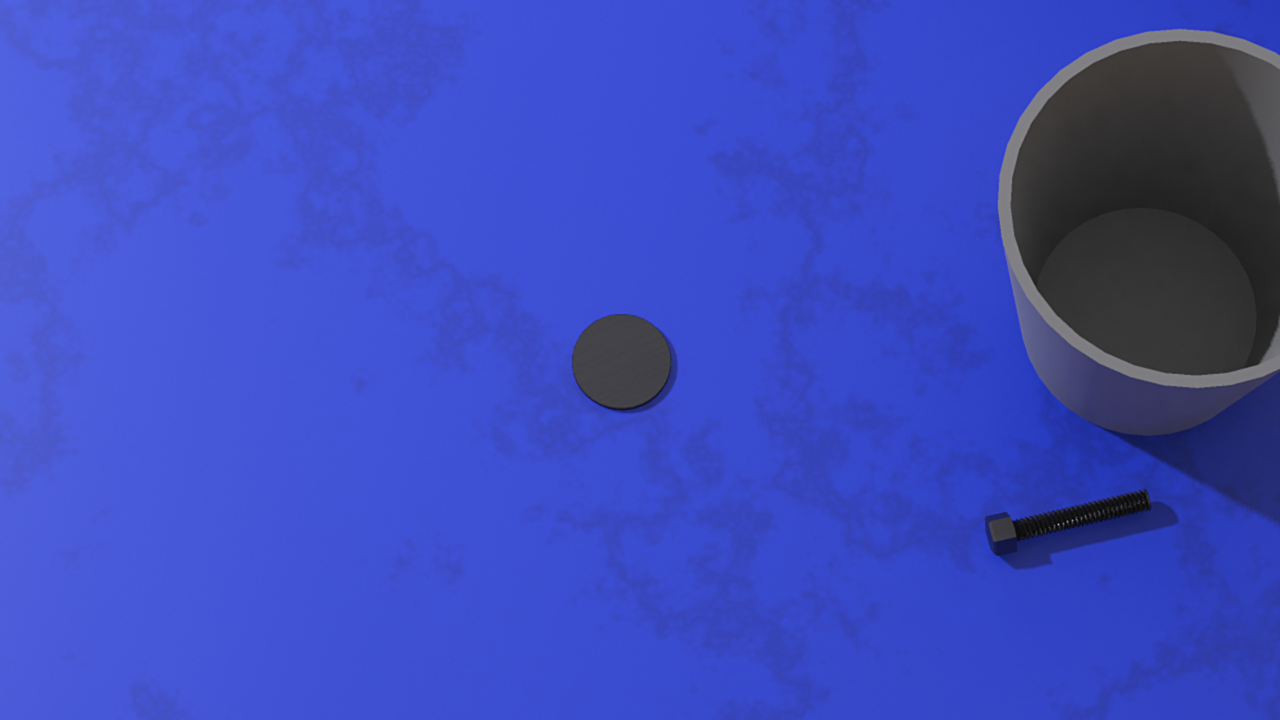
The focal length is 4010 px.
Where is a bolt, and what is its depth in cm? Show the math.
Location: (1058, 520)
Endpoints: (987, 537), (1148, 497)
Size in pixels = sqrt((1148 - 987)^2 + (537 - 497)^2) = 166 px
Real size ≈ 4.3 cm
Depth = focal length * real size / size in pixels = 4010 * 4.3 / 166 = 103.9 cm
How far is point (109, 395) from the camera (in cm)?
103.1
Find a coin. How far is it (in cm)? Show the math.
Location: (621, 362)
Endpoints: (572, 362), (670, 362)
Size in pixels = 670 - 572 = 98 px
Real size ≈ 2.5 cm
Depth = focal length * real size / size in pixels = 4010 * 2.5 / 98 = 102.3 cm
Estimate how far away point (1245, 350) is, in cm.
103.2
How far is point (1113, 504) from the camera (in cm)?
101.6
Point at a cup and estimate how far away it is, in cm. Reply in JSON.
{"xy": [1149, 228], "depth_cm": 104.2}
